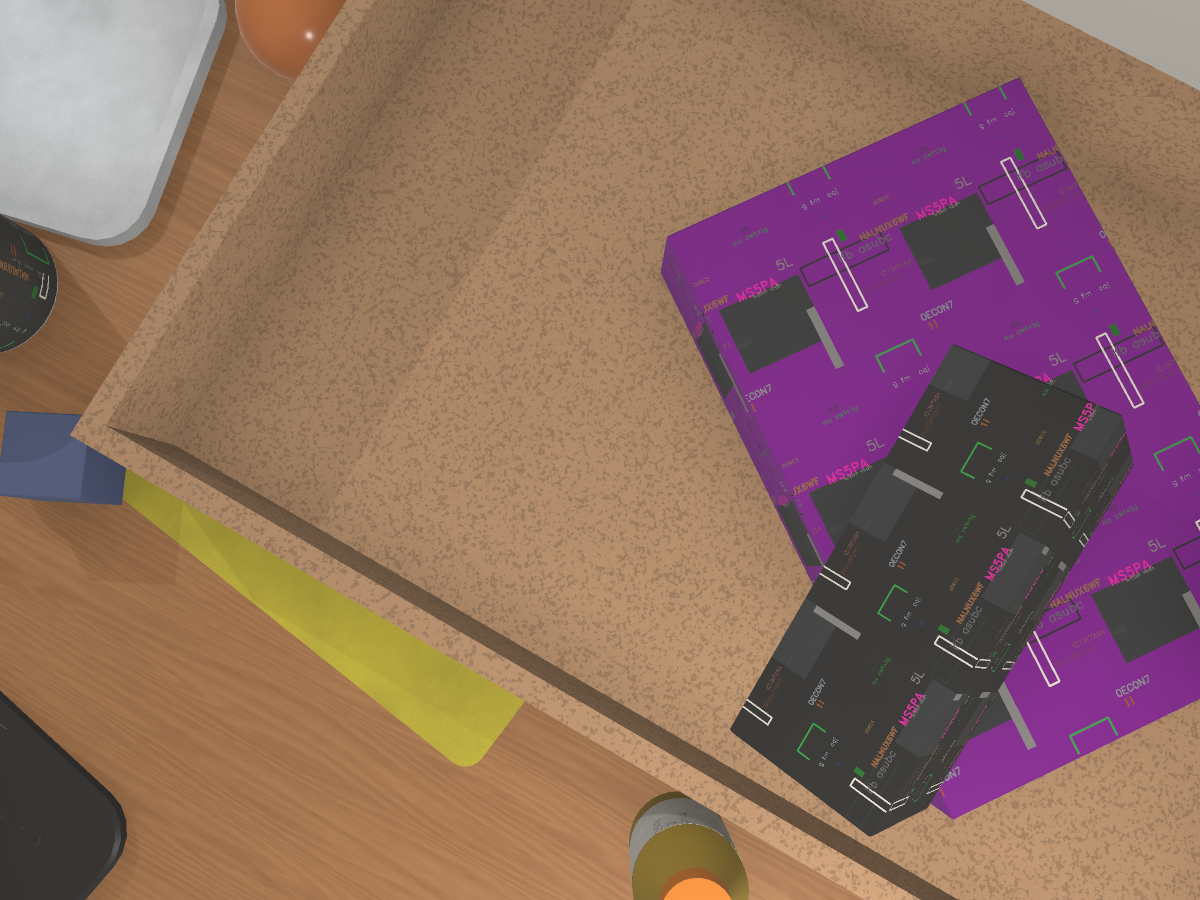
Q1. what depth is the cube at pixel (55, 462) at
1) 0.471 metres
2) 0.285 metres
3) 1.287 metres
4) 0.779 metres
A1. 1) 0.471 metres

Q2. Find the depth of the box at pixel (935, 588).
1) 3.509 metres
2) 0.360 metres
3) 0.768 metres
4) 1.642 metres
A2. 2) 0.360 metres

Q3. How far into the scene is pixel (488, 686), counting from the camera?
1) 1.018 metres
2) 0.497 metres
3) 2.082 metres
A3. 2) 0.497 metres

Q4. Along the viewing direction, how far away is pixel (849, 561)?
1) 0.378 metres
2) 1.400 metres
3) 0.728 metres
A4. 1) 0.378 metres

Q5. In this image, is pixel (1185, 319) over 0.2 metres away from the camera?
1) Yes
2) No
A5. 1) Yes

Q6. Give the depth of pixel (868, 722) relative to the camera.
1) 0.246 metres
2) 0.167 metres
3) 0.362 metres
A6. 3) 0.362 metres

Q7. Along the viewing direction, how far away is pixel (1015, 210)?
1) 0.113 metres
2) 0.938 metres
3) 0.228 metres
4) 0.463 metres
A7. 4) 0.463 metres

